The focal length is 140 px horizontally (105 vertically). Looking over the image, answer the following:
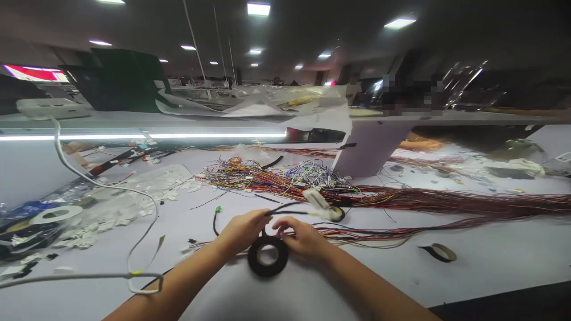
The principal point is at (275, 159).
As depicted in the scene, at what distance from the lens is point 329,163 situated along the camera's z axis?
614 millimetres

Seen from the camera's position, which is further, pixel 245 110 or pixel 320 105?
pixel 320 105

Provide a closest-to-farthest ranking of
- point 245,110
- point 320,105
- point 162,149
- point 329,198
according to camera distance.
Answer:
point 245,110, point 320,105, point 329,198, point 162,149

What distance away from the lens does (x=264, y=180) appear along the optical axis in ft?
1.789

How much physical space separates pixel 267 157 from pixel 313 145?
1.050 feet

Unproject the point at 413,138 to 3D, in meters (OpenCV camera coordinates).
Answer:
(1.080, -0.221, 1.101)

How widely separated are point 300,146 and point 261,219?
0.649 m

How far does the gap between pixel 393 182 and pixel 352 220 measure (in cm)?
34.5

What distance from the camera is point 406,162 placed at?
0.770 meters

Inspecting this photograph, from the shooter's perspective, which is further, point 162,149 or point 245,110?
point 162,149

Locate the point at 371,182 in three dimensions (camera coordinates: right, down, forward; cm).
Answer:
(40.1, 12.9, 59.1)

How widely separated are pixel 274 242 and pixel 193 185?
0.409 meters

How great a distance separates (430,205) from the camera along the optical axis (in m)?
0.484

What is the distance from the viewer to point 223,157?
742 mm

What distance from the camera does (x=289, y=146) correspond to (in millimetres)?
839

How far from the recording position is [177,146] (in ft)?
2.676

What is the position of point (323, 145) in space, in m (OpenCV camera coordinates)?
(0.298, -0.113, 0.880)

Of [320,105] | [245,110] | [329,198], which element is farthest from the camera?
[329,198]

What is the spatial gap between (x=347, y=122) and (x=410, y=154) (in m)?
0.913

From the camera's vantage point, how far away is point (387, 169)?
0.701 meters

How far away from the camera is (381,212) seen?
0.451 metres

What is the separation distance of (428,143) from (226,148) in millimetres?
1270
